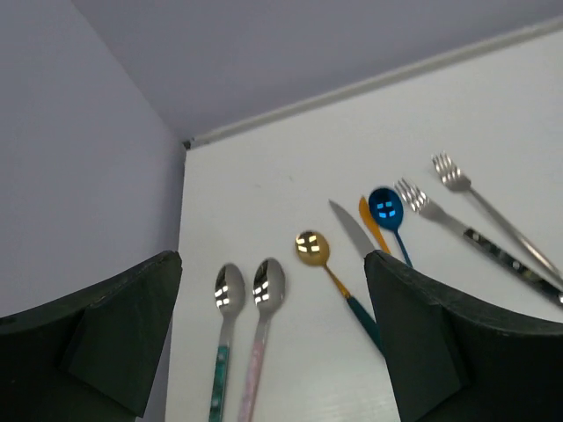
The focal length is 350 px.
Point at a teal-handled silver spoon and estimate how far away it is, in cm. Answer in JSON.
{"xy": [230, 285], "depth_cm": 41.2}
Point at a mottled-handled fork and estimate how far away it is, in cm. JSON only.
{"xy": [415, 198], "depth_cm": 43.0}
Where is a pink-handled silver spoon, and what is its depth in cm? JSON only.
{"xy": [268, 290], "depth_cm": 39.7}
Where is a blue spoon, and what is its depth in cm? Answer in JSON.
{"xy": [385, 206], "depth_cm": 41.5}
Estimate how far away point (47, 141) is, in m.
0.356
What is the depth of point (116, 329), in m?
0.095
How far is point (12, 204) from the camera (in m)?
0.301
